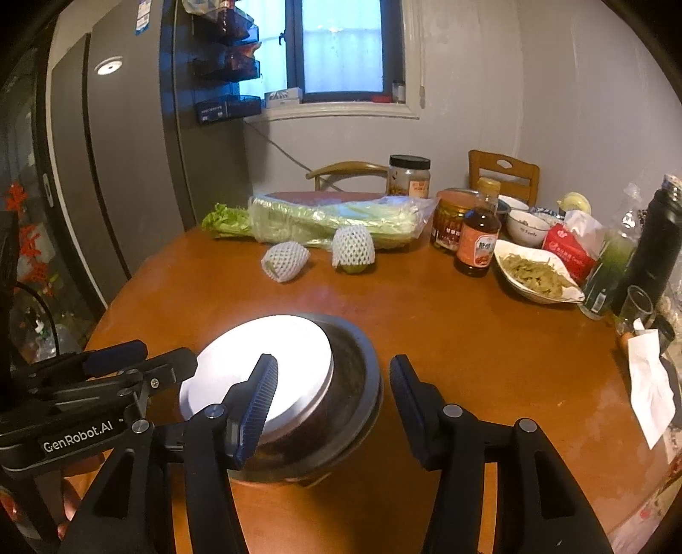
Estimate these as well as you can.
Point to a sauce bottle, then give the depth in centimetres.
Answer:
(478, 239), 33.9 cm
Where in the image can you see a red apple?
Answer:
This image doesn't seem to have a red apple in it.
Pixel (484, 289) closer than 19 cm to the lens? Answer yes or no.
Answer:
no
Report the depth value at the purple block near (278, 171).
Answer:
The camera can't see the purple block from here.
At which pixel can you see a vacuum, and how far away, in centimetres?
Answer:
I can't spot any vacuum.
